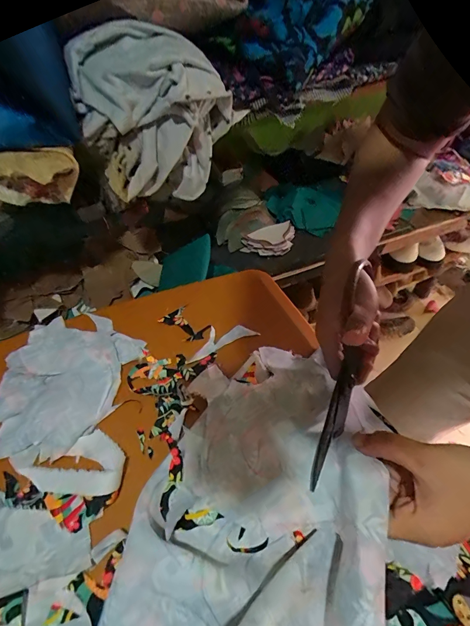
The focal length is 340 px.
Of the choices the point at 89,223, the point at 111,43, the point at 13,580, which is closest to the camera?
the point at 13,580

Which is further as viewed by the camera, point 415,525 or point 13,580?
point 13,580

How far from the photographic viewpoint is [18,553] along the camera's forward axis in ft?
0.88

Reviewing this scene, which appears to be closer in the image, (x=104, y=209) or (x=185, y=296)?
(x=185, y=296)

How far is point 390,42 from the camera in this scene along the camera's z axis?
503 mm

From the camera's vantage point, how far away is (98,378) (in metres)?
0.37

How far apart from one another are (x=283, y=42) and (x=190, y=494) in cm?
56.4

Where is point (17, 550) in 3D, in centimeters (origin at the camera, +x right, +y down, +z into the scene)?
(-17.4, 19.1, 26.9)

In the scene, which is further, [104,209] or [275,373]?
[104,209]

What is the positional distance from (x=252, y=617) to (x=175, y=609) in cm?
6.9

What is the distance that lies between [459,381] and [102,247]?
0.70 m

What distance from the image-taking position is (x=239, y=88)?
0.45m

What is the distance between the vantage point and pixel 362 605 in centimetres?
19.0

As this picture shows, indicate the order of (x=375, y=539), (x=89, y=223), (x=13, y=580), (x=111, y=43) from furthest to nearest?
(x=89, y=223), (x=111, y=43), (x=13, y=580), (x=375, y=539)

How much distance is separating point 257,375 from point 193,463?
0.10 metres

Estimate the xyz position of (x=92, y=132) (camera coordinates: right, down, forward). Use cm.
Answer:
(-17.1, -21.8, 40.5)

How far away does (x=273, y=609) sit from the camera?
0.20 m

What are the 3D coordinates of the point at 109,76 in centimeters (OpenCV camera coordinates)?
(-14.3, -27.0, 38.2)

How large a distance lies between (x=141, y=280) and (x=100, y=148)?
0.767 feet

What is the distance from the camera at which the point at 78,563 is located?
0.867 feet

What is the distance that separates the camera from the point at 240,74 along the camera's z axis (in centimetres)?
45.2

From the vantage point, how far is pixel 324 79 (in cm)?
48.3

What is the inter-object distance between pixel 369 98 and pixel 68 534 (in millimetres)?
1153
